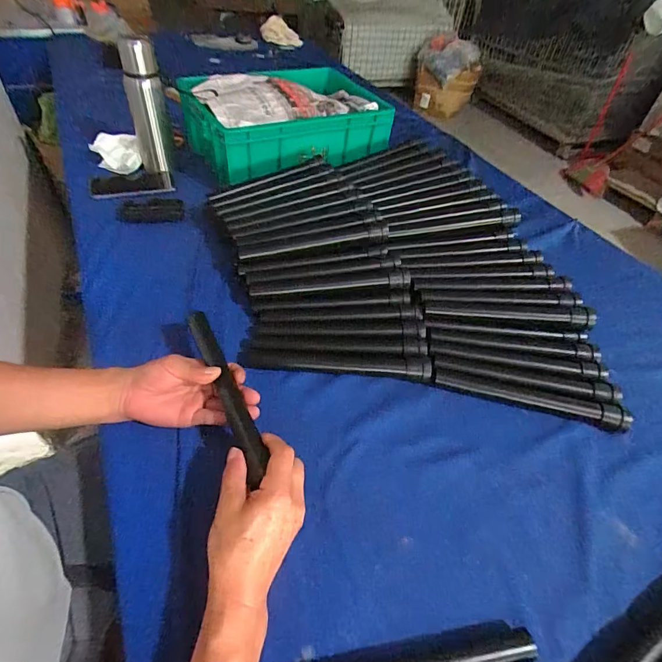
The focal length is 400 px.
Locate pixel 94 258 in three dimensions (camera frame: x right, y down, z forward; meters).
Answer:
(-0.458, -0.140, 0.781)

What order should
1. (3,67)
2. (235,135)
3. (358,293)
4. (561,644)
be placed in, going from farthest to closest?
(3,67) > (235,135) > (358,293) > (561,644)

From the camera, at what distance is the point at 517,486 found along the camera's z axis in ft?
1.535

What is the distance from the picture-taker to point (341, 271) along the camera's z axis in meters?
0.629

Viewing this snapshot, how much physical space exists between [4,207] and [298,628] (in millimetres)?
1168

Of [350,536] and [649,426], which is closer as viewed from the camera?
[350,536]

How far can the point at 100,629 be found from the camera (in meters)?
0.422

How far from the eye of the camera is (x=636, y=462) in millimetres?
496

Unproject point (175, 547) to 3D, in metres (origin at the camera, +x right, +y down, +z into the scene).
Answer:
(-0.166, 0.231, 0.432)

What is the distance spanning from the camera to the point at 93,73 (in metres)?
1.140

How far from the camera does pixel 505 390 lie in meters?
0.547

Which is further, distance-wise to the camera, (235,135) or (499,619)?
(235,135)

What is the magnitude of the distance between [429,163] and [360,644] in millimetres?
797

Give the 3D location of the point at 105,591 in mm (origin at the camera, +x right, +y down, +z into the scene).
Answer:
(-246, 284, 440)

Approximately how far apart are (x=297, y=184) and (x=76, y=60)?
94.2 centimetres

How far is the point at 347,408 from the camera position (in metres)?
0.507

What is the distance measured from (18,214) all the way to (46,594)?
3.314ft

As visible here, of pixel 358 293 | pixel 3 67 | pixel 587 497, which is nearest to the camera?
pixel 587 497

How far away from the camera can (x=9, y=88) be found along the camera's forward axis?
1.228 metres

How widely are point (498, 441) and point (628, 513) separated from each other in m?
0.149

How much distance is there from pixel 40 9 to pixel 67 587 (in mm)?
1724

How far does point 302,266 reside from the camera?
0.628 metres
